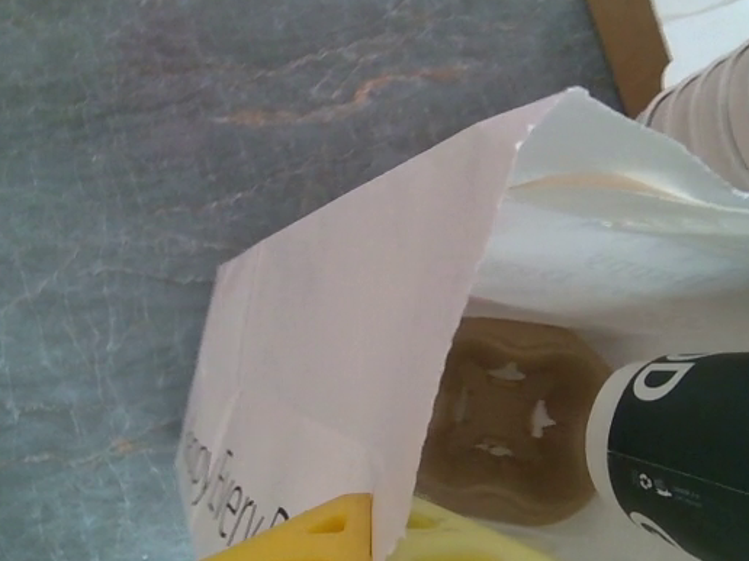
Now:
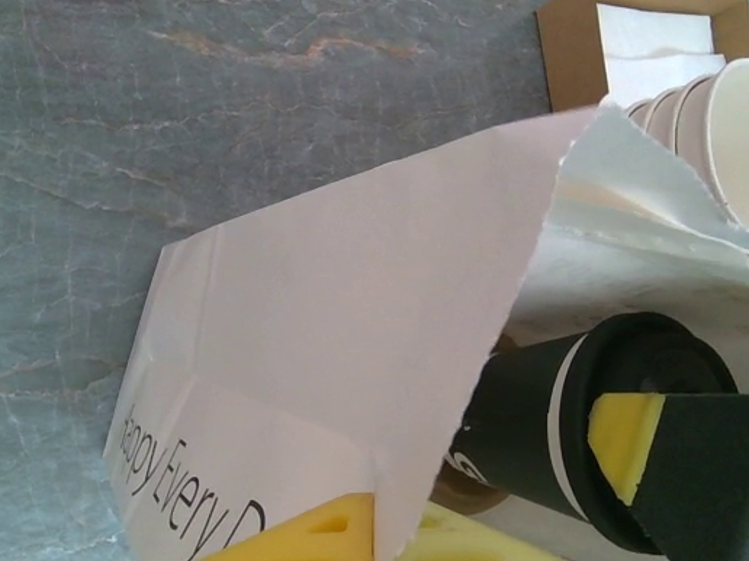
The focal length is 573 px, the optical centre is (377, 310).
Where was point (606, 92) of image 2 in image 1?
[668, 60]
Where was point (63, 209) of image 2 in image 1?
[166, 288]
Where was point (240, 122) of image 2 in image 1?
[302, 178]
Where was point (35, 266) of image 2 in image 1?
[152, 339]
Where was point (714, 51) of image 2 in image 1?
out of view
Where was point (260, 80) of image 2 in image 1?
[315, 136]
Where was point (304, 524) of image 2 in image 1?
on the gripper
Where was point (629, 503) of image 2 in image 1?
moved
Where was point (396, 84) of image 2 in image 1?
[445, 105]
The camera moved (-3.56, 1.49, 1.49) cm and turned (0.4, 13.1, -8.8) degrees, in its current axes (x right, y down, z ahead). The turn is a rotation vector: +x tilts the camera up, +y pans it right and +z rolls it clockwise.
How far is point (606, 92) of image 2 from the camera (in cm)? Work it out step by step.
In image 1: (668, 60)
Lens distortion: small
Without the rotation = (668, 60) rotated by (-0.4, -13.1, 8.8) degrees = (548, 120)
Parallax in x = 548 − 606 = -58 px
Pixels from centre = 548 − 377 = 171 px
Depth = (focal length × move right − pixels from centre × move ahead) ÷ parallax = (573 × (-3.56) − 171 × 1.49) ÷ (-58) = (-2039.88 − 254.79) ÷ (-58) = -2294.67 ÷ (-58) = 39.6 cm
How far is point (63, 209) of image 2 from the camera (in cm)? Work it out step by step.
In image 1: (166, 288)
Lens distortion: small
Without the rotation = (166, 288) rotated by (-0.4, -13.1, 8.8) degrees = (8, 243)
Parallax in x = 8 − 63 = -55 px
Pixels from centre = 8 − 377 = -369 px
Depth = (focal length × move right − pixels from centre × move ahead) ÷ parallax = (573 × (-3.56) − (-369) × 1.49) ÷ (-55) = (-2039.88 − (-549.81)) ÷ (-55) = -1490.07 ÷ (-55) = 27.1 cm
